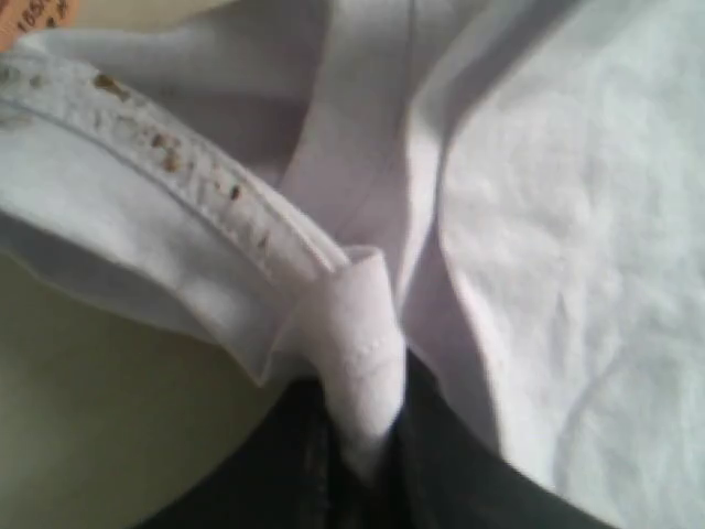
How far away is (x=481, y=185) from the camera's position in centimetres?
14.6

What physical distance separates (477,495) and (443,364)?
0.07 metres

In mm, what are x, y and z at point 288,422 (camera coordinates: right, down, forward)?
(-10, 28, 84)

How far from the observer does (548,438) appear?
0.465ft

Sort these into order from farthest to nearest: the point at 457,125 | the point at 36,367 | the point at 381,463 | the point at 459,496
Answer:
the point at 457,125 → the point at 36,367 → the point at 381,463 → the point at 459,496

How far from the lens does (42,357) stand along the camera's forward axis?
11.2 cm

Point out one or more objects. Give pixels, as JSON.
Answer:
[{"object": "neckline band", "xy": [165, 149]}]

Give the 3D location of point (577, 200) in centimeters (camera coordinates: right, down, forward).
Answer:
(6.6, -1.2, 15.9)

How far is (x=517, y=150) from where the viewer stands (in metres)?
0.15

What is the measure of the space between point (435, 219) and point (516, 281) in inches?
1.14

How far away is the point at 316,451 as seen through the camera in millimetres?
76

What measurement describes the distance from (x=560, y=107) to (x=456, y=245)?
0.185ft

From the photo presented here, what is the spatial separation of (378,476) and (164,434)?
0.05 m

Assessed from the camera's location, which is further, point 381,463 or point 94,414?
point 94,414

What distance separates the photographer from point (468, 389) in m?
0.13

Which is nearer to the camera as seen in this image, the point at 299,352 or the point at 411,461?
the point at 411,461

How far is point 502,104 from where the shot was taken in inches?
5.92

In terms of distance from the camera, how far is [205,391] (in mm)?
119
